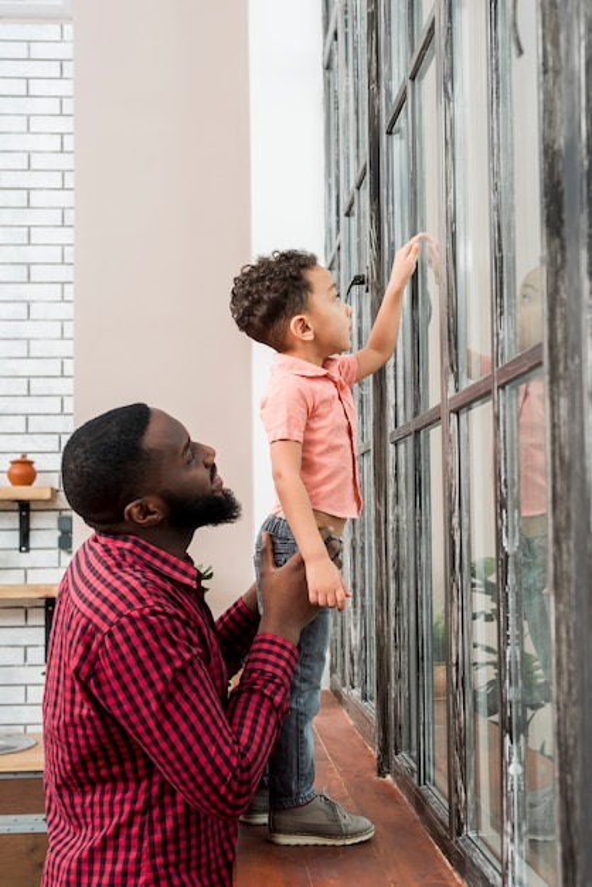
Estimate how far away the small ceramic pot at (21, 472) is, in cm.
457.4
